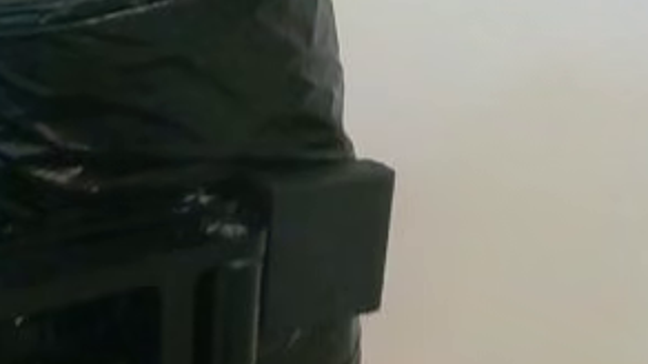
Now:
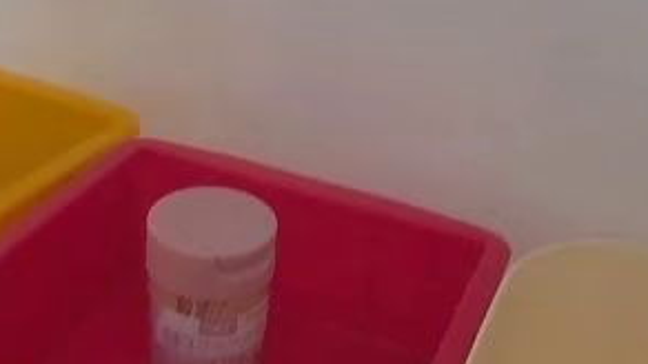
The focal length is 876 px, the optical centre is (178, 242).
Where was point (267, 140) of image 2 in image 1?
hidden
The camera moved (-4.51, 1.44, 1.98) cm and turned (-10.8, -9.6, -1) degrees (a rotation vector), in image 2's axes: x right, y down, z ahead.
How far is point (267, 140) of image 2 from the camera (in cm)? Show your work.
Match in image 1: hidden, so can't triangulate
Depth ~ 48.3 cm
